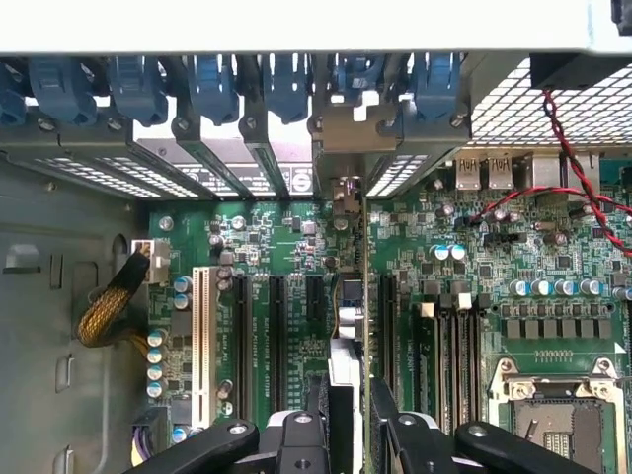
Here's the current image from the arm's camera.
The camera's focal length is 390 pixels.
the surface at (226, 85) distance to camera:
4 in.
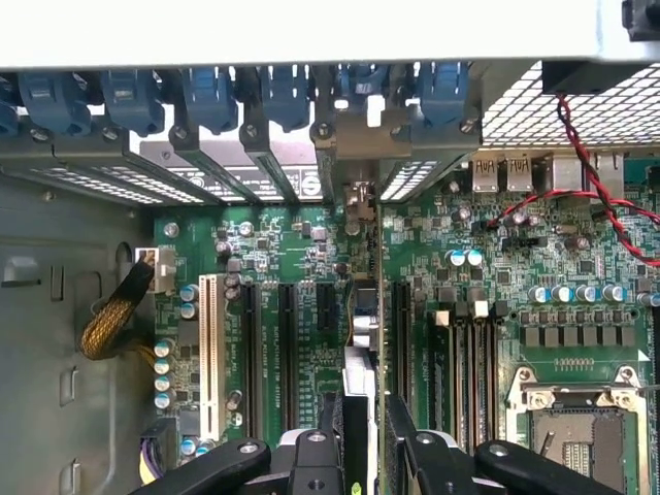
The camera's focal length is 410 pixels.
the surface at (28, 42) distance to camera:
3 in.
